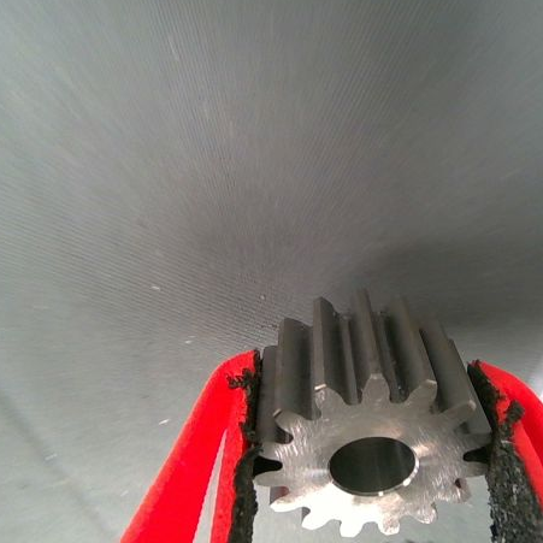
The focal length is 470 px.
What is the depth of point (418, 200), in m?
0.101
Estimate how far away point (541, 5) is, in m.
0.081
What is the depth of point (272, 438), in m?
0.076
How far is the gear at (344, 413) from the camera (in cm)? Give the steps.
Actual span ≈ 3.8 cm
Edge pixels: (258, 412), (484, 417)
Span in the image = sqrt((484 - 258)^2 + (417 - 412)^2) = 226 px
Depth = focal length * actual span / span in the image = 470 * 3.8 / 226 = 7.9 cm
